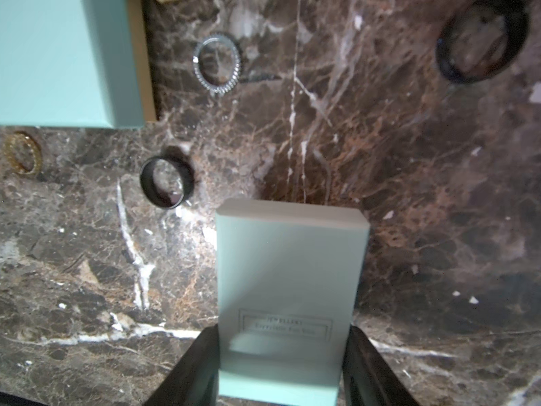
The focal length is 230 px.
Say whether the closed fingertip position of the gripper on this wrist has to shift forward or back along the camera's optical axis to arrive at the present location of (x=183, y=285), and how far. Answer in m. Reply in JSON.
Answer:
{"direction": "forward", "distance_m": 0.035}

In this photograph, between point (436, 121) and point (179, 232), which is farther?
point (179, 232)

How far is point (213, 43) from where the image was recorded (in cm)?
9.3

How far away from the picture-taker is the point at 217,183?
0.356ft

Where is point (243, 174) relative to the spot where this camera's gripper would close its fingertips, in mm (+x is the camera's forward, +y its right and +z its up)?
(11, -16, 65)

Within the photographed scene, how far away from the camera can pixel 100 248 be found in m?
0.133

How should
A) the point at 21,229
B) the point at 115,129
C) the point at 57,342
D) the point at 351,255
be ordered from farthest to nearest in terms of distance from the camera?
the point at 57,342 > the point at 21,229 > the point at 115,129 > the point at 351,255

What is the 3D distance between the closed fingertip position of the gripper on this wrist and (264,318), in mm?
18

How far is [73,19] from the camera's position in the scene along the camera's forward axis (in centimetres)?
7.1

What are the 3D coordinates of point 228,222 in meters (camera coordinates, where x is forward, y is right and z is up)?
(0.077, -0.014, -0.006)

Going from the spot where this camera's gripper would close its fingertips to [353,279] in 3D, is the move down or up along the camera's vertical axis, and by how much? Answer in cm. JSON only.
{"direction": "up", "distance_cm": 2.8}

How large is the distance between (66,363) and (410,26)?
0.272 metres

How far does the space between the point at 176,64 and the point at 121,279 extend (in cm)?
11.4

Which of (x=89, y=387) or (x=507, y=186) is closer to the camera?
(x=507, y=186)

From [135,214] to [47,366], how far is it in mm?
153

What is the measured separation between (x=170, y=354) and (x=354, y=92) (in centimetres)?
17.0

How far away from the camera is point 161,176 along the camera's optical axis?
11.3 cm

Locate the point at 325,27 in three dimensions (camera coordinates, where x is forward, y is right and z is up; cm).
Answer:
(8.4, 2.0, 6.0)

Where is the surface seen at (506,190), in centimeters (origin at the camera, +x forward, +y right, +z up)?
(8.5, 9.2, 0.4)

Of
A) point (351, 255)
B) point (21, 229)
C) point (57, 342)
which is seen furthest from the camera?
point (57, 342)

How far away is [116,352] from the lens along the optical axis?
0.154 meters

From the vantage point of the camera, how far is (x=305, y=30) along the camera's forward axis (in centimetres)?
8.6

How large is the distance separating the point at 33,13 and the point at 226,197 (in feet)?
0.265

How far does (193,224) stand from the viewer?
117 mm

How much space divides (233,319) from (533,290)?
12.7cm

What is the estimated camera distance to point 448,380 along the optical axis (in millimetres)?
111

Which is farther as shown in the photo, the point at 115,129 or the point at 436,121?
the point at 115,129
